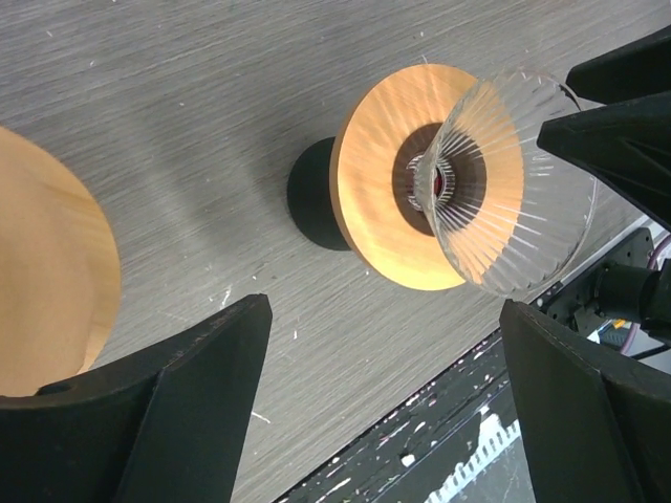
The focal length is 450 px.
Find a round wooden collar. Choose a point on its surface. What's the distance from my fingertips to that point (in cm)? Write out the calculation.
Where the fingertips would meet: at (382, 309), depth ≈ 14.9 cm
Round wooden collar: at (401, 112), depth ≈ 22.7 cm
Forward = object depth − fingertip depth = 22.7 − 14.9 = 7.8 cm
Right of the fingertips ≈ 0.8 cm
Down from the fingertips ≈ -8.9 cm
Straight-line distance = √(forward² + right² + down²) = √(7.8² + 0.8² + (-8.9)²) = 11.9 cm
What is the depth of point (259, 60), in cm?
32.8
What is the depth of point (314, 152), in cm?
33.4
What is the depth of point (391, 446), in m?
0.422
